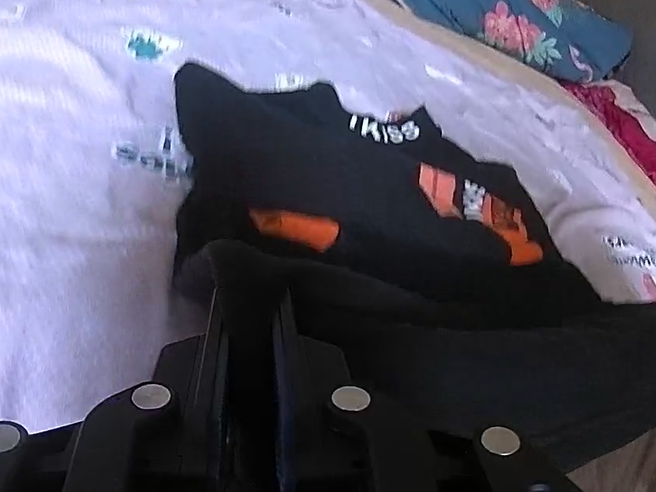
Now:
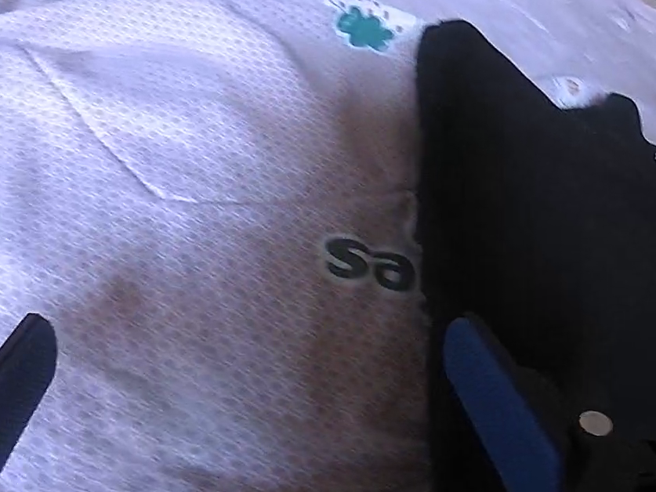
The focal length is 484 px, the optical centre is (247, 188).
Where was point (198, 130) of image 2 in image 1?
[50, 98]
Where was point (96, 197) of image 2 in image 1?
[0, 128]
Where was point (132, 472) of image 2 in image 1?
[27, 233]
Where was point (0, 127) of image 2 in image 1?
out of view
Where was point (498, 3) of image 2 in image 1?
[249, 31]
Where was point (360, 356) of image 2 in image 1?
[134, 193]
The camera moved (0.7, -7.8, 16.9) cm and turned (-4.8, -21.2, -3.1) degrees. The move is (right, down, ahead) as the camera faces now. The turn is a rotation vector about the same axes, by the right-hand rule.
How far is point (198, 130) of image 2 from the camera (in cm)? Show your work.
Same point in image 1: (50, 98)
Lens distortion: too large to triangulate
Depth by eye ≈ 19.7 cm
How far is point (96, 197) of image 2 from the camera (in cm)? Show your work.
Same point in image 1: (0, 128)
Lens distortion: too large to triangulate
Depth by eye ≈ 17.1 cm
